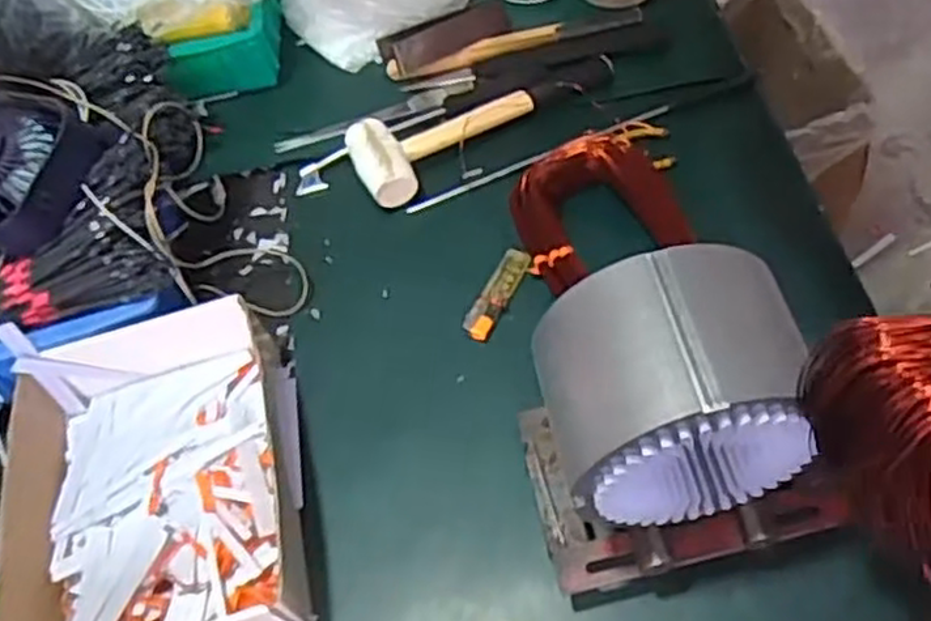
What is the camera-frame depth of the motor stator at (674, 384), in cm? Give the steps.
Edge pixels: (641, 253), (713, 514)
Physical size across the view ~ 15.7 cm
Apparent size = sqrt((713 - 641)**2 + (514 - 253)**2) = 271 px
Focal length ~ 870 px
Distance = focal length * physical size / apparent size = 870 * 15.7 / 271 = 50.4 cm
